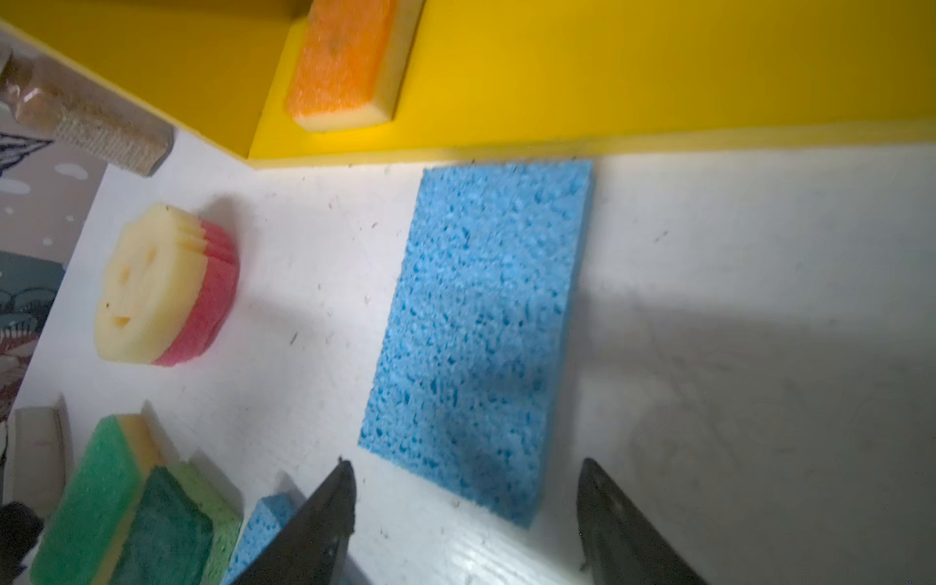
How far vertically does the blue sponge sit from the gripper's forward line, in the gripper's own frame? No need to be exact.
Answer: up: 17 millimeters
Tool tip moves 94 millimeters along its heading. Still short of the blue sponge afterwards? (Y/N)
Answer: N
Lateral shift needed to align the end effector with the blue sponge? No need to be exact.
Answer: right: 7 millimeters
